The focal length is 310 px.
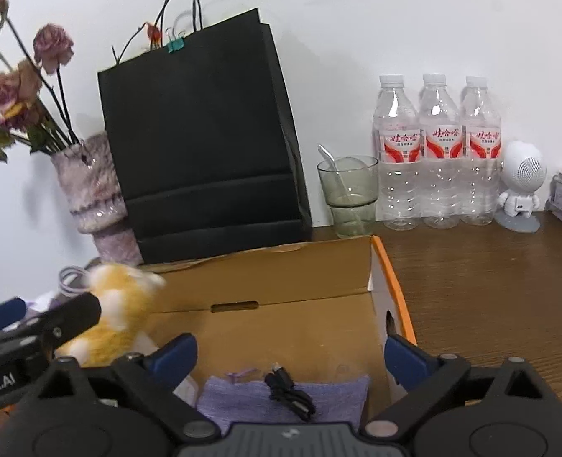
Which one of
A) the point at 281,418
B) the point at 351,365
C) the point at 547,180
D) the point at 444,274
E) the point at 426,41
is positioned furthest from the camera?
the point at 547,180

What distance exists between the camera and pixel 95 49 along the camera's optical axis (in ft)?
1.400

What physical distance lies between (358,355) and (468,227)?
295 millimetres

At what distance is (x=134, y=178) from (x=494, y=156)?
508 millimetres

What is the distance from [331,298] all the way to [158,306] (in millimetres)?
216

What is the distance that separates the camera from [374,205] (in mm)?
429

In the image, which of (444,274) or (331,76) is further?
(331,76)

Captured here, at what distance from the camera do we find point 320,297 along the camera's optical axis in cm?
33.4

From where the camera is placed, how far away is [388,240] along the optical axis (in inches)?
16.66

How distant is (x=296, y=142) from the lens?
1.418 feet

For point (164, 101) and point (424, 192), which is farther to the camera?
point (424, 192)

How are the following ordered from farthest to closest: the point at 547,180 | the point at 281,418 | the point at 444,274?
1. the point at 547,180
2. the point at 444,274
3. the point at 281,418

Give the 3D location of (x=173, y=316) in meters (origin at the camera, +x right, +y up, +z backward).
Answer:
(-0.134, -0.106, -0.359)

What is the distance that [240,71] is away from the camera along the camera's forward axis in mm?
322

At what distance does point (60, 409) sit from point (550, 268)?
46.1cm

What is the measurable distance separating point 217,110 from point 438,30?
33.6 cm

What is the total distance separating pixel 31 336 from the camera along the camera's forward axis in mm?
93

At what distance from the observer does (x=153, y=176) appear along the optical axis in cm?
40.0

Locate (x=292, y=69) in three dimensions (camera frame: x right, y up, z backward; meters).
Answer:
(0.016, 0.234, -0.414)

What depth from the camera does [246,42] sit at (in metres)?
0.303

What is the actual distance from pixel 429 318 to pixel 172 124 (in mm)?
375

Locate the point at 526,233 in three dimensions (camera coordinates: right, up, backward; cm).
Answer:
(37.2, 0.5, -36.5)

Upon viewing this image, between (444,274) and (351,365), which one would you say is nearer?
(351,365)
